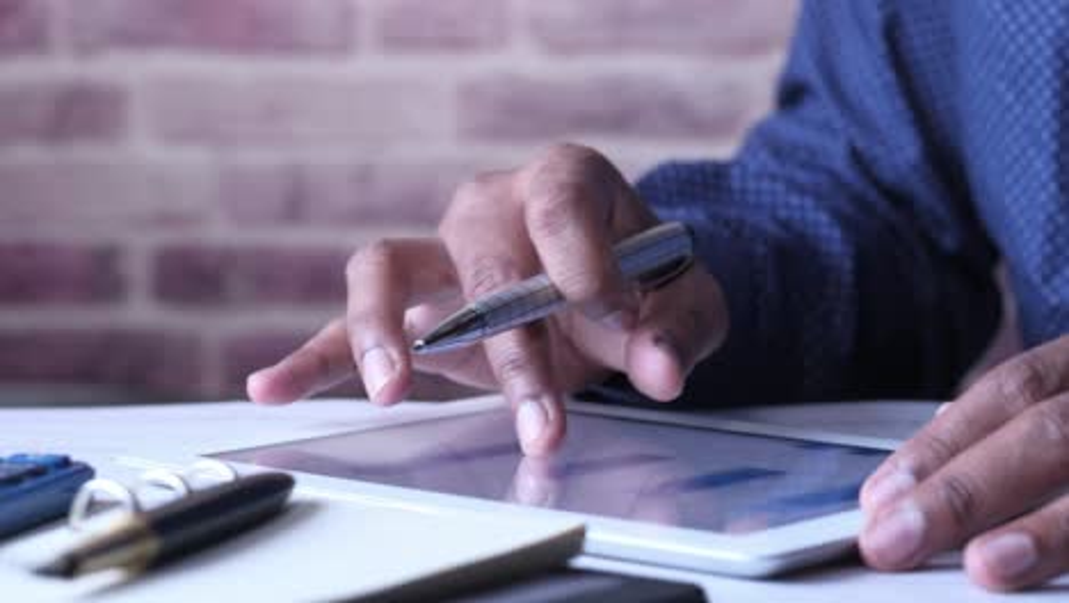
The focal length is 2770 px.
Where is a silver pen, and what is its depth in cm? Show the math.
Position in the image: (547, 298)
Opposite edges: (412, 348), (693, 240)
Size in the image = √((693 − 412)² + (348 − 240)²) = 301 px
Physical size ≈ 11.0 cm
Distance = focal length × physical size / size in the image = 2770 × 11.0 / 301 = 101.2 cm
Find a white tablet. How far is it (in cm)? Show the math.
Position in the image: (620, 480)
Opposite edges: (222, 453), (853, 503)
Size in the image = √((853 − 222)² + (503 − 453)²) = 633 px
Physical size ≈ 21.0 cm
Distance = focal length × physical size / size in the image = 2770 × 21.0 / 633 = 91.9 cm
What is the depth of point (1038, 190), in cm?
126.4
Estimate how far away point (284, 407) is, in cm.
110.3
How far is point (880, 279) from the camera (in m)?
1.301
